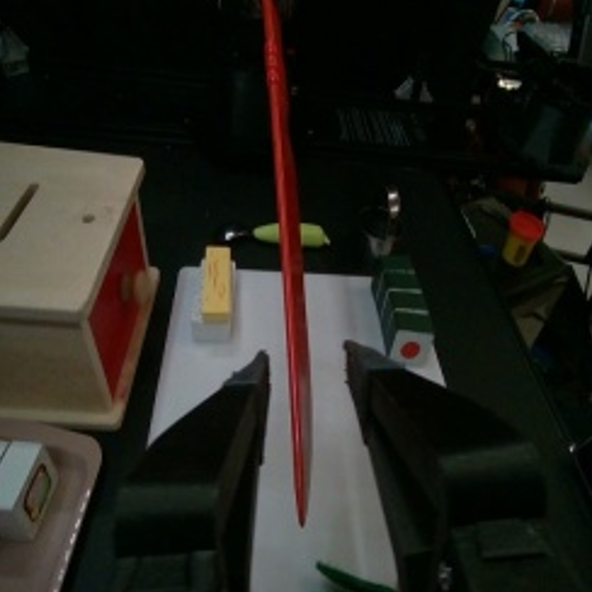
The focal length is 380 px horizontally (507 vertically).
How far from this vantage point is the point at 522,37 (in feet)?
2.835

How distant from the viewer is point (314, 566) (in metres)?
0.262

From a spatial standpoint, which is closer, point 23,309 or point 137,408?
point 23,309

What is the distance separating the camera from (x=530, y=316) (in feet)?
2.772

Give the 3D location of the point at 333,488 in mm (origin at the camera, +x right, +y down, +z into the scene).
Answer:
(29, 113, 295)

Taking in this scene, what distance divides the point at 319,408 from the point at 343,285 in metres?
0.130

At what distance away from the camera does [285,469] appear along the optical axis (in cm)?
30.1

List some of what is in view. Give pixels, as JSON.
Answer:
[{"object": "blade", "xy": [287, 258]}]

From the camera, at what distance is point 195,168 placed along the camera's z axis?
53.8 centimetres

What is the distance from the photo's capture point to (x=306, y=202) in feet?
1.701

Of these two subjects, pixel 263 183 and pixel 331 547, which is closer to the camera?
pixel 331 547

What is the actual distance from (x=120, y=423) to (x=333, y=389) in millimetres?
182

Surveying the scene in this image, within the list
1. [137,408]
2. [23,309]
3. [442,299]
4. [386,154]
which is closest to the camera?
[23,309]

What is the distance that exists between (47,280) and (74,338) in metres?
0.033

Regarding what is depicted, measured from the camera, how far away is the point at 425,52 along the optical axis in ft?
2.322

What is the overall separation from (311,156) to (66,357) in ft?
1.385

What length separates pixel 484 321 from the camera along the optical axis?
421mm

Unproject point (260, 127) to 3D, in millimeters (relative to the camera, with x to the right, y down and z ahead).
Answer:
(-50, -180, 546)
